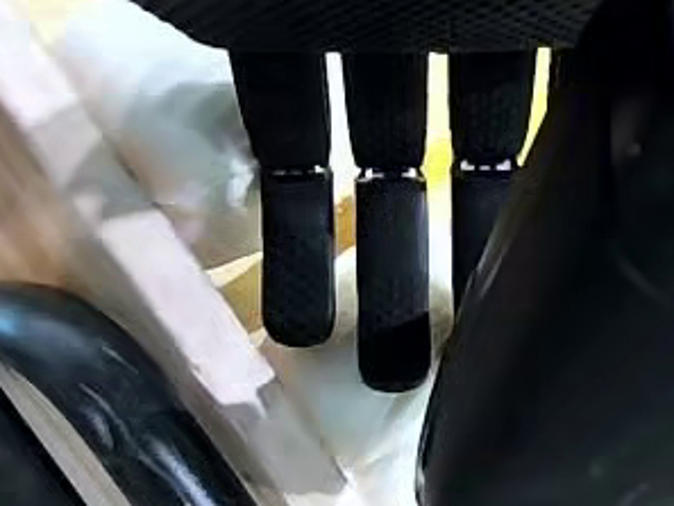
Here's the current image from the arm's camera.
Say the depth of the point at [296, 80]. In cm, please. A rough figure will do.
~12cm
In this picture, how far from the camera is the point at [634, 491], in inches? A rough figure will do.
~3in
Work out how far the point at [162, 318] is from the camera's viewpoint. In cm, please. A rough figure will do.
~11cm
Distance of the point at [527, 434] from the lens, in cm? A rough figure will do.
~7cm
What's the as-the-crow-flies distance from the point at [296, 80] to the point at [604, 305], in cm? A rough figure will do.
~8cm
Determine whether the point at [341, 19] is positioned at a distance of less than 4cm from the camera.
No
